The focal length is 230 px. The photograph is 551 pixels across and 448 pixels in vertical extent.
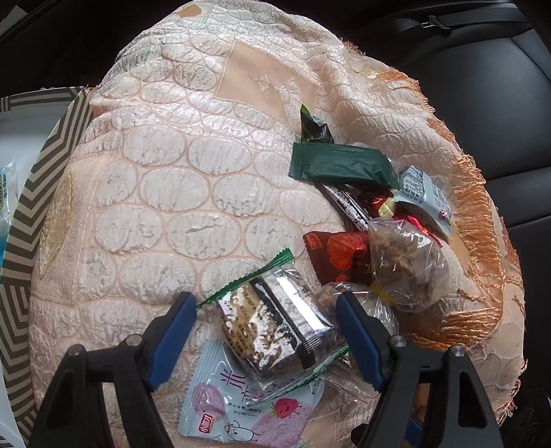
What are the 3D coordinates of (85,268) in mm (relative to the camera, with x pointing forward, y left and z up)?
(94, 109, -24)

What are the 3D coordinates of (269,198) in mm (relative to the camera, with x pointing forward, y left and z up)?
(153, 4, 18)

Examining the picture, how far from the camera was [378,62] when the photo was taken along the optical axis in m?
0.34

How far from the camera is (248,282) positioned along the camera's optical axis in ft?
0.38

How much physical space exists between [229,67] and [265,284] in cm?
22.0

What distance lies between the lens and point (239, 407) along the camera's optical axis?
88mm

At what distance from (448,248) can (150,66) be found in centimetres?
31.2

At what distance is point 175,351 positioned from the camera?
76mm

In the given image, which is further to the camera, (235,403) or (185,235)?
(185,235)

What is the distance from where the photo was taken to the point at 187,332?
91 millimetres

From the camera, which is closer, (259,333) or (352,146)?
(259,333)

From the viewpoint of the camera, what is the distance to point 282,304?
10.4 centimetres

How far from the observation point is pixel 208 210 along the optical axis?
13.3 cm

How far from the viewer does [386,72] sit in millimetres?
307

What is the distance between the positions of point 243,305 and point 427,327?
0.499 feet

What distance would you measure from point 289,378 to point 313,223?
4.16 inches

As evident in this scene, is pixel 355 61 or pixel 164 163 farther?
pixel 355 61
